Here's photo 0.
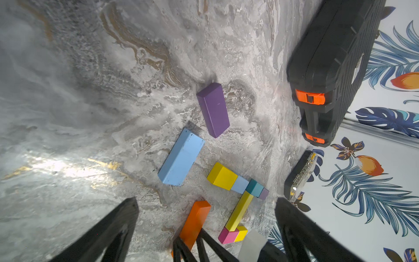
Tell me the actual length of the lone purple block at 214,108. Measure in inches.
Roughly 2.4 inches.

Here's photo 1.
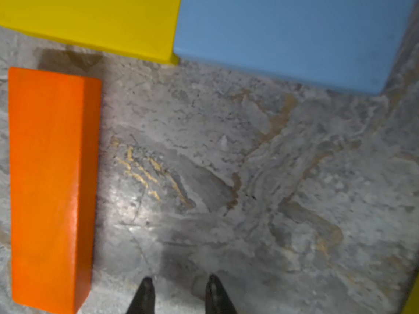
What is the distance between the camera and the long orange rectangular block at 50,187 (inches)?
Roughly 3.5 inches.

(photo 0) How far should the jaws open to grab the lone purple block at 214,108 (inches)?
Roughly 1.2 inches.

